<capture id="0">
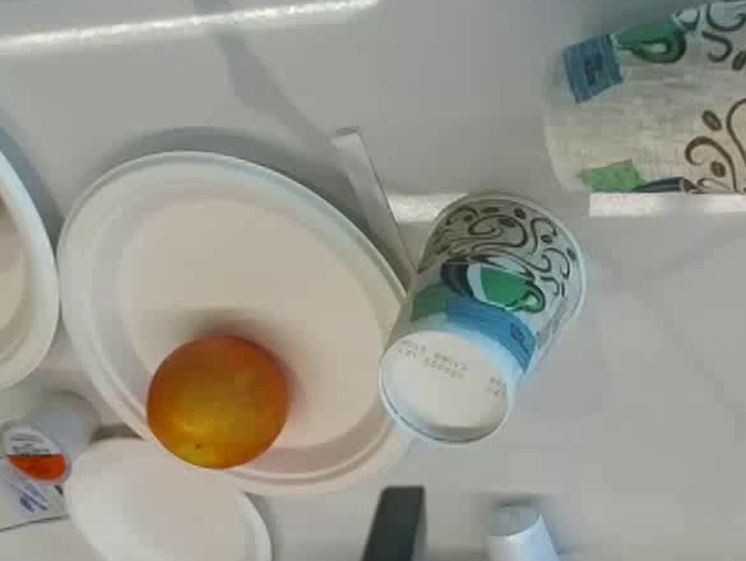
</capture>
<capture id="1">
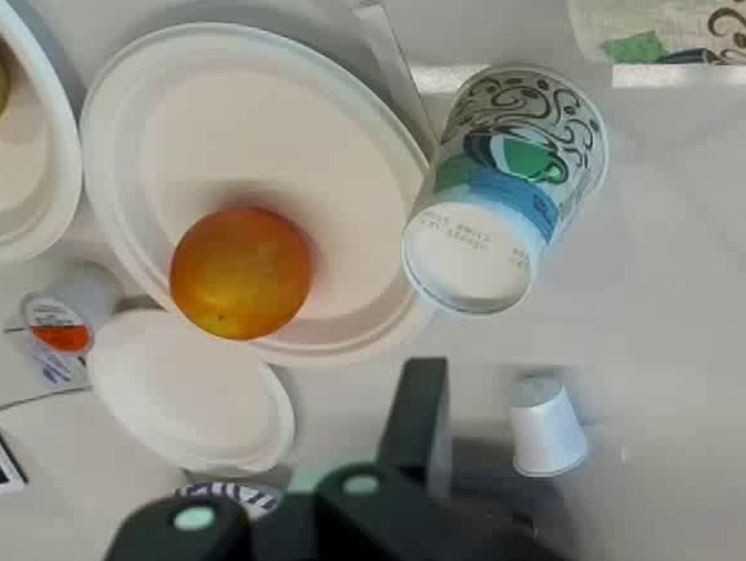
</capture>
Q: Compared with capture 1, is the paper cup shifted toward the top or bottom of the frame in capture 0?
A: Bottom
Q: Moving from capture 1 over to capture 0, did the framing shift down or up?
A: Up
